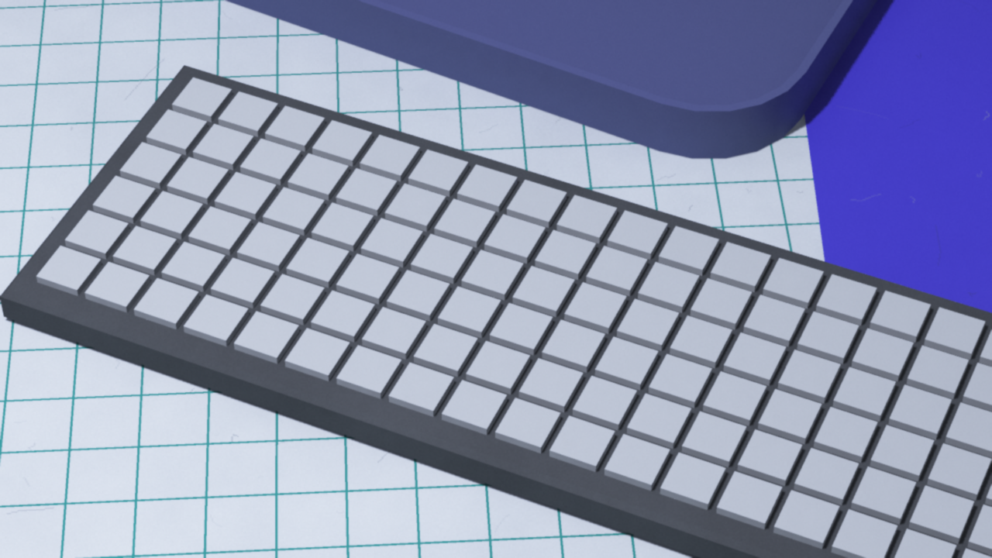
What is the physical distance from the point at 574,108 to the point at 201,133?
0.137 metres

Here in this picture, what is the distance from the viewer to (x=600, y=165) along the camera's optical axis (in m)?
0.943

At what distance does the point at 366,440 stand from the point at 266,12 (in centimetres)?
22.3

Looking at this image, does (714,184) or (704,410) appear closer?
(704,410)

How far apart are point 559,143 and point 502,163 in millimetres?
36

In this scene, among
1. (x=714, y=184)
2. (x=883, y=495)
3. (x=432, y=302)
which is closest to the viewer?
(x=883, y=495)

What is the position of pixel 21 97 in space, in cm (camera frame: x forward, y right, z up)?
(96.9, -17.8, 6.8)

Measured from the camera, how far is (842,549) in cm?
79.9

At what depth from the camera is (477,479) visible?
83.7 cm

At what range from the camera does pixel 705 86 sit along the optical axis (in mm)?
968

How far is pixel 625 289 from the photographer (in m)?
0.877

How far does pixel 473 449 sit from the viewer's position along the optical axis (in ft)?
2.727

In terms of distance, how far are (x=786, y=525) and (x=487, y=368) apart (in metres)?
0.114

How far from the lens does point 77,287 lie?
87.7 cm

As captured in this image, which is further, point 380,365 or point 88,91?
point 88,91

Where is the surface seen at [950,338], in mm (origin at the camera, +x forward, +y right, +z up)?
(860, 151, -20)

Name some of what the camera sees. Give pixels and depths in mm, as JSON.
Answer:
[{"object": "keyboard", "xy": [527, 332], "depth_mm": 863}]

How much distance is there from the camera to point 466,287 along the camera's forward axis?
2.888 ft
